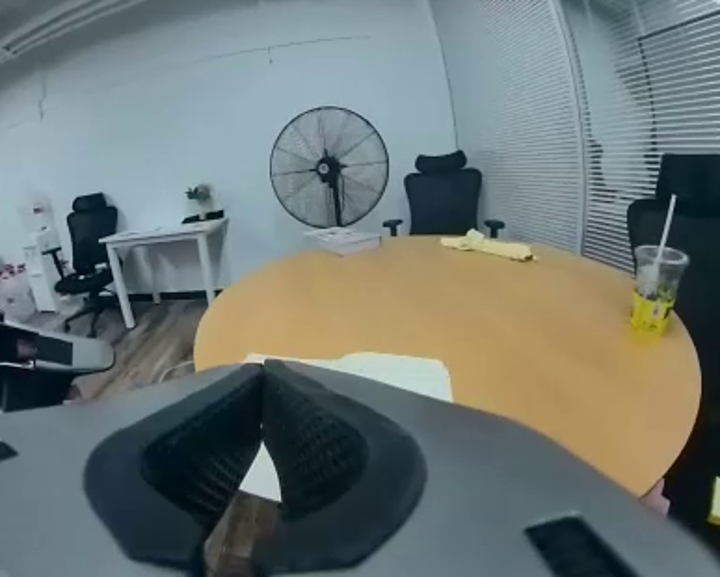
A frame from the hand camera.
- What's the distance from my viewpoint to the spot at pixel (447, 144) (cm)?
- Approximately 209.2 centimeters
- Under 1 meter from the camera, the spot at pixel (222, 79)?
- No
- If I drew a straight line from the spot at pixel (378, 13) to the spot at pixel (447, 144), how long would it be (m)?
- Approximately 1.244 meters
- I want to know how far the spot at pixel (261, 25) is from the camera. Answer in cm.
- Approximately 155.1 centimeters
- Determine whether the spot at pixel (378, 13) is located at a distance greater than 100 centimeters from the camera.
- Yes
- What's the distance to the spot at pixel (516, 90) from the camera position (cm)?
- Approximately 129.1 centimeters
